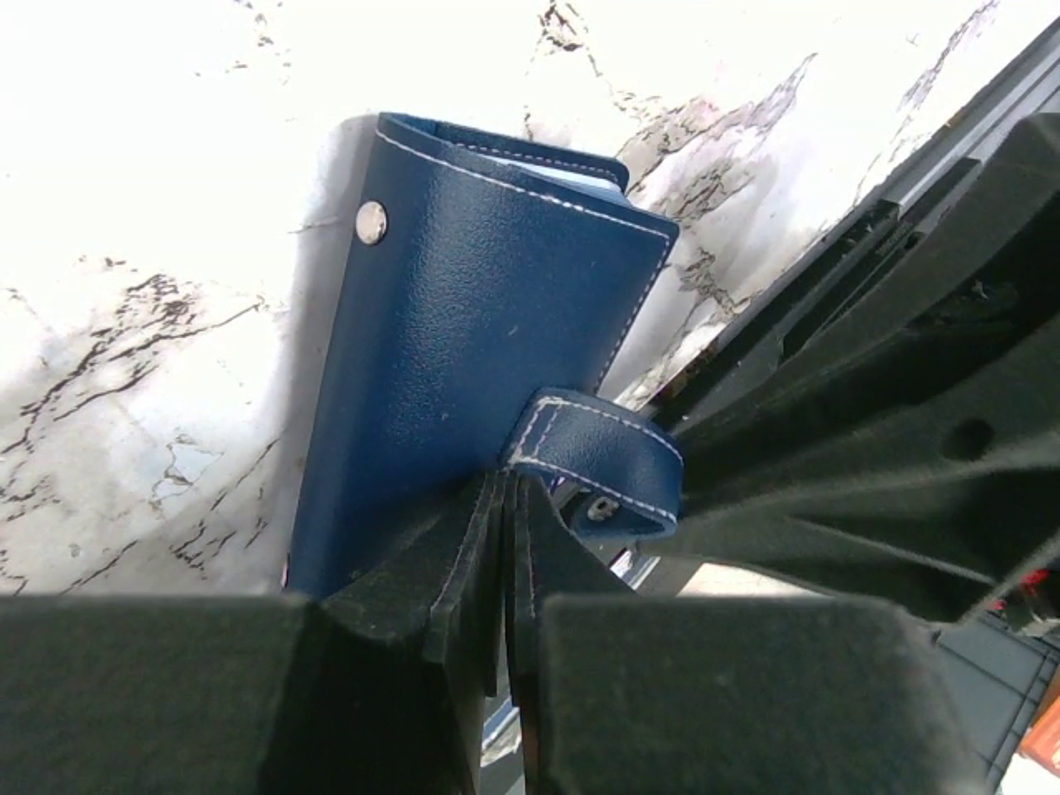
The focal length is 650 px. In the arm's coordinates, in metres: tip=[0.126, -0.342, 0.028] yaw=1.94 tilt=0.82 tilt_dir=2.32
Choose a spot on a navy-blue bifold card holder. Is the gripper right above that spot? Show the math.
Navy-blue bifold card holder: at (502, 265)
Spot straight below the gripper: (454, 451)
Gap right in the picture: about -0.004 m
Gap up in the picture: about 0.056 m
Picture right, in the arm's axes = (cos(yaw), sin(yaw)) = (cos(1.94), sin(1.94)) = (-0.361, 0.933)
Picture up, in the arm's axes = (-sin(yaw), cos(yaw)) = (-0.933, -0.361)
Move = gap right * picture right + gap up * picture up = -0.004 * (-0.361, 0.933) + 0.056 * (-0.933, -0.361) = (-0.051, -0.024) m
Target = tip + move = (0.126, -0.342) + (-0.051, -0.024) = (0.075, -0.366) m
Distance to move = sqrt((-0.051)^2 + (-0.024)^2) = 0.056 m
Lined up (within 0.02 m)? 0.056 >= 0.02, so no
